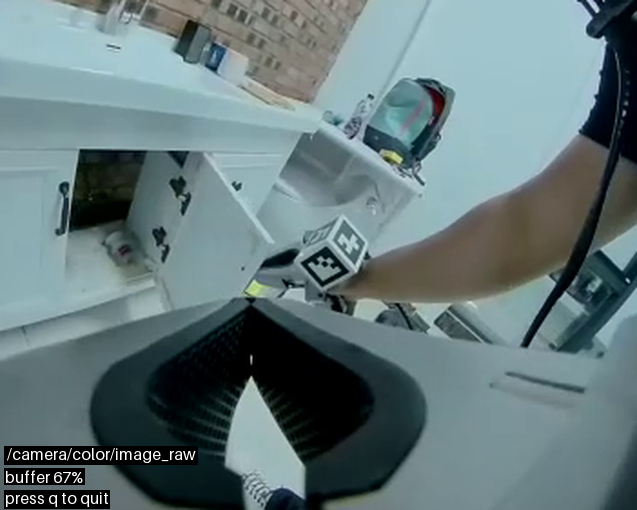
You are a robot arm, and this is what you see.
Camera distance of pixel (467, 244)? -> 14in
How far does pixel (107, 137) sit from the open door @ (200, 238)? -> 11in
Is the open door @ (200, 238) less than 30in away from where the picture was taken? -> Yes
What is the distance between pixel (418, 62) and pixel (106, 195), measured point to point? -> 66in
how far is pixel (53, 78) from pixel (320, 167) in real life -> 59in
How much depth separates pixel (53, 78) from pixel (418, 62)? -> 44in
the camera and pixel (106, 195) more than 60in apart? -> No
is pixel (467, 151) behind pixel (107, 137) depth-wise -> Yes
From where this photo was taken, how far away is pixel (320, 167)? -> 62in
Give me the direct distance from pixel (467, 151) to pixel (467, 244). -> 51in
